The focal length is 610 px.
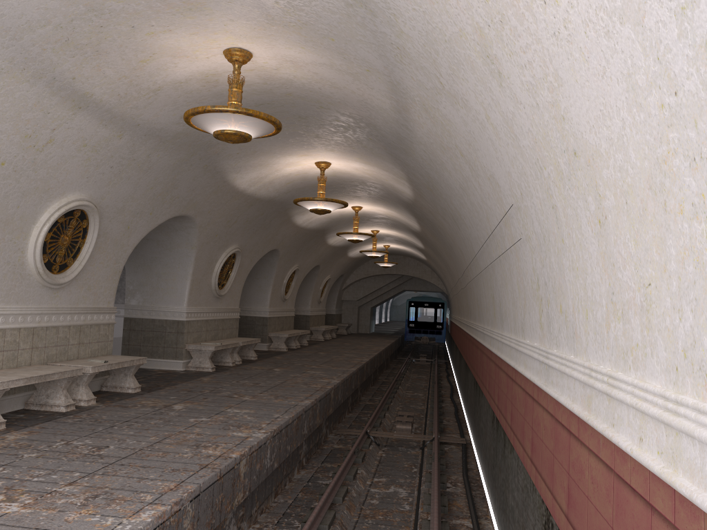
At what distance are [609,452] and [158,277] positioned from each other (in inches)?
429

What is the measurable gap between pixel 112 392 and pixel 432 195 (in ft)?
18.4

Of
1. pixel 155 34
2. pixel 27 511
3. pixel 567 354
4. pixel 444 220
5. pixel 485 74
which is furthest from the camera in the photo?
pixel 444 220

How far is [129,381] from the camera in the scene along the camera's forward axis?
29.4 ft

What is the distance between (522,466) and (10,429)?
16.6 feet

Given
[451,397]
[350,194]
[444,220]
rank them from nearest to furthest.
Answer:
1. [444,220]
2. [350,194]
3. [451,397]

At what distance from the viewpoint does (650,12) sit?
1.55 m

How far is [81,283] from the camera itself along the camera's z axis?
845 centimetres

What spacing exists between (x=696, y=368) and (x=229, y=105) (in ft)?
18.2

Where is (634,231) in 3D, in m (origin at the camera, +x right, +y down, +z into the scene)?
(0.92, -0.11, 2.01)

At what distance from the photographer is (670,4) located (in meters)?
1.44

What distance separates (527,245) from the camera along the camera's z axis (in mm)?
4207

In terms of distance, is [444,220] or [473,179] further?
[444,220]

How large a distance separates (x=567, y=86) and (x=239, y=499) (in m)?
4.81

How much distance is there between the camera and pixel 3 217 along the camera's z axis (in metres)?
6.67

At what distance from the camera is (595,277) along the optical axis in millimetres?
2568

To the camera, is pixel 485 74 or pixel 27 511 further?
pixel 27 511

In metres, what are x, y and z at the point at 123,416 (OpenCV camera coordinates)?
(-2.70, 1.78, 7.19)

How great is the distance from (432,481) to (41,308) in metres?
5.59

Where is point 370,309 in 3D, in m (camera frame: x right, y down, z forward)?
(0.90, 2.37, 32.65)

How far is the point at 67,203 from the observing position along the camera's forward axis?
745cm

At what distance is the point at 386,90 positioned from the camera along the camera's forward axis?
19.7 ft
